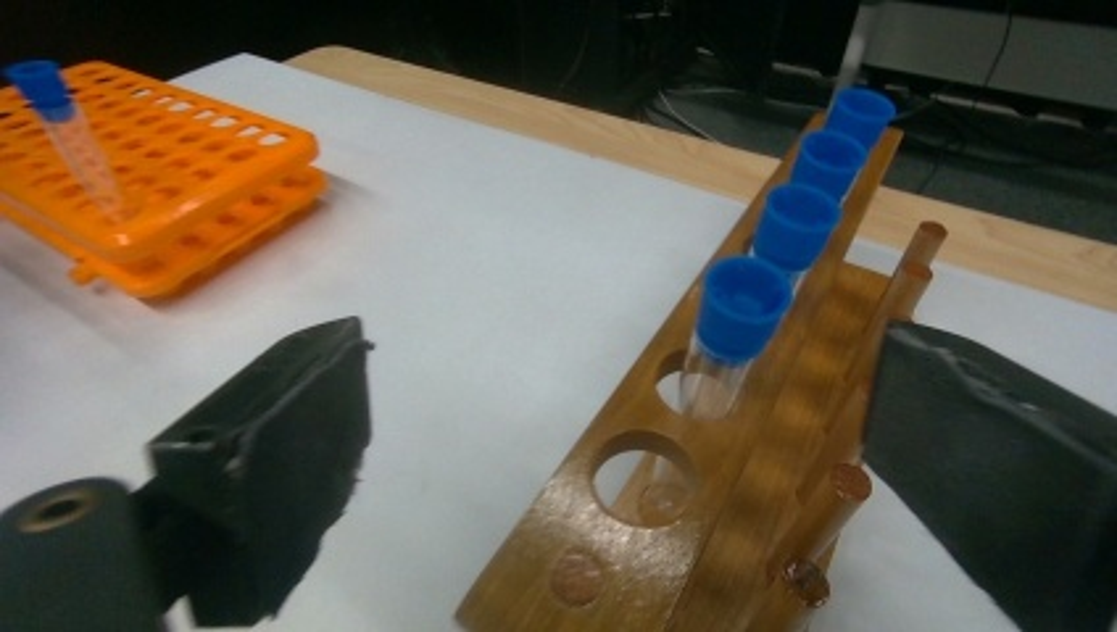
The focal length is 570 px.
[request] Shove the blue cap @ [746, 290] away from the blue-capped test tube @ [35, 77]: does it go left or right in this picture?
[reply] right
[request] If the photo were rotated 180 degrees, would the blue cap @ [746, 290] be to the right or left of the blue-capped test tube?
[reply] left
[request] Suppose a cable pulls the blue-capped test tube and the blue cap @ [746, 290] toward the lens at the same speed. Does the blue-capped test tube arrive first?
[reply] no
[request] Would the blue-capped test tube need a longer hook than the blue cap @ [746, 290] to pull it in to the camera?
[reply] yes
